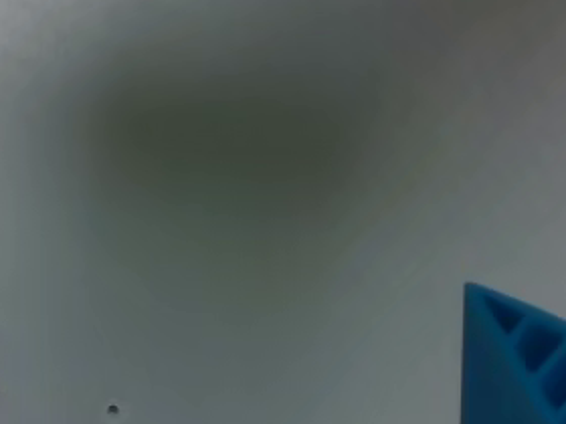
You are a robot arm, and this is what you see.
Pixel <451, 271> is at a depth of 0.354m.
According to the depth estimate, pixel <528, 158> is 0.342m from the camera.
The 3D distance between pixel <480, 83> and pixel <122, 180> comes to 0.101m.
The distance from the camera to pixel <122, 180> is 0.339m.
